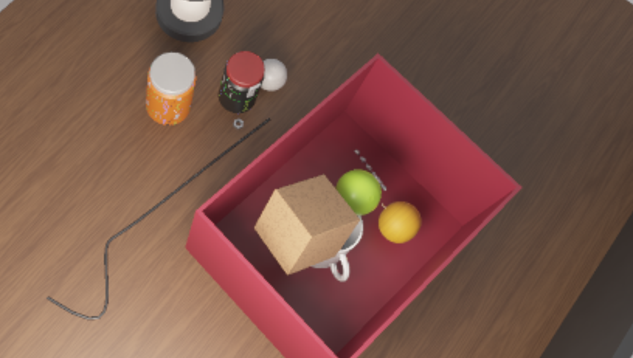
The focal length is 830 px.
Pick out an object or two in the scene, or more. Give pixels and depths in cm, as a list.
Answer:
- ball [273,75]: 149.1 cm
- jar [169,89]: 134.7 cm
- box [306,223]: 121.3 cm

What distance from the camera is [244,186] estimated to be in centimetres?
134.1

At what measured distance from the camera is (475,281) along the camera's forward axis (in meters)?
1.508

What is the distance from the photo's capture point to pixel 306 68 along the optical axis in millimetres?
1573

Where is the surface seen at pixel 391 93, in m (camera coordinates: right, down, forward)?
(0.123, -0.141, 1.402)

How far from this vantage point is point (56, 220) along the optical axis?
1376 mm

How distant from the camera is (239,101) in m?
1.456

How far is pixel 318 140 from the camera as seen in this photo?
152.7cm

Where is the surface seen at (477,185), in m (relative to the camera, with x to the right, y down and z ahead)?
(0.255, 0.008, 1.410)

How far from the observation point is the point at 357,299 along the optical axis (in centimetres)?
144.7

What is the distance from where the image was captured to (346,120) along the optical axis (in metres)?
1.552
